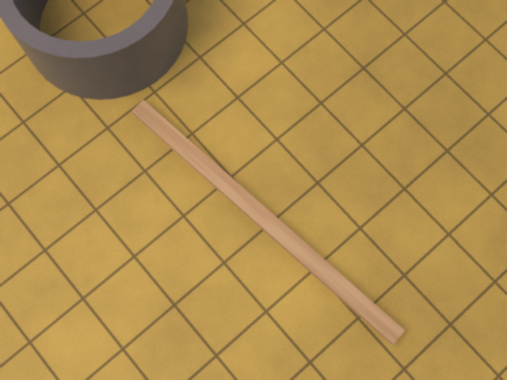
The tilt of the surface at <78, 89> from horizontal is 90°.
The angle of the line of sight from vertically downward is 16°.
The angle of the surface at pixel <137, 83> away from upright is 0°.
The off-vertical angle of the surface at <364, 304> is 90°.
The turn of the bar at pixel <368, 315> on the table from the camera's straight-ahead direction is 49°.
